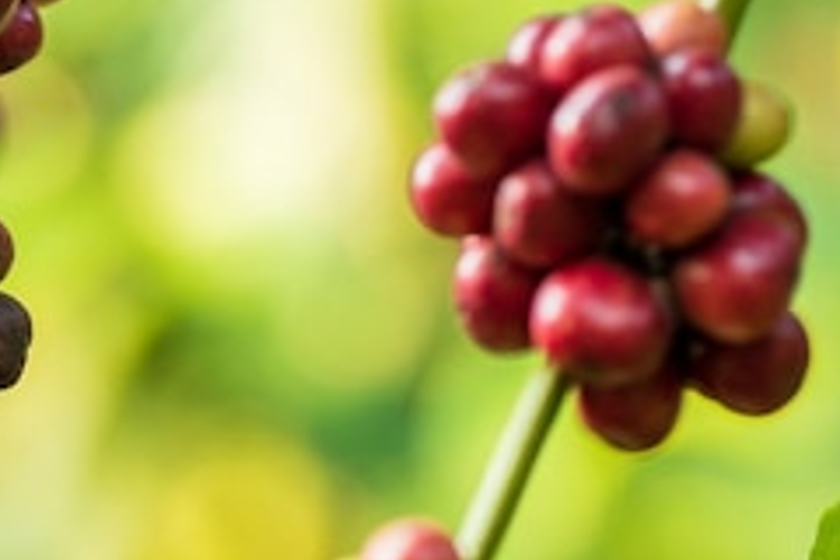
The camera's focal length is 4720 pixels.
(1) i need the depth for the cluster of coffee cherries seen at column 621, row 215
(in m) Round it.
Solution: 0.48 m
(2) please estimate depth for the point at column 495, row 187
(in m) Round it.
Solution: 0.48 m
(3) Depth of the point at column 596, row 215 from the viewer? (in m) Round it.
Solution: 0.48 m
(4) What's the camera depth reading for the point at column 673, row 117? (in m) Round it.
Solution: 0.48 m
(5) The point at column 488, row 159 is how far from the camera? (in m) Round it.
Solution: 0.48 m
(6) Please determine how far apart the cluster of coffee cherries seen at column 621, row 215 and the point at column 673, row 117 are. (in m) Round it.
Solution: 0.01 m
